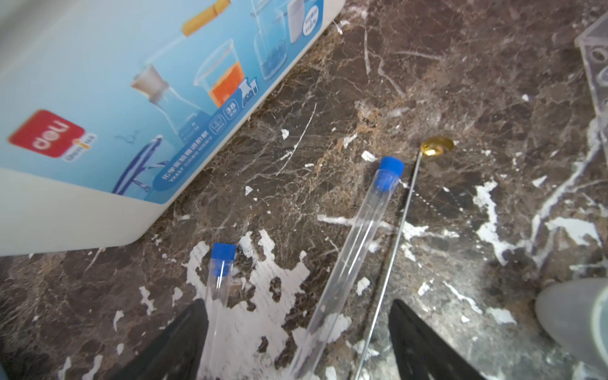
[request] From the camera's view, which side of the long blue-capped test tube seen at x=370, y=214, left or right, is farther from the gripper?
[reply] Right
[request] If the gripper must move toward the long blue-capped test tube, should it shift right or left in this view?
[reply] Right
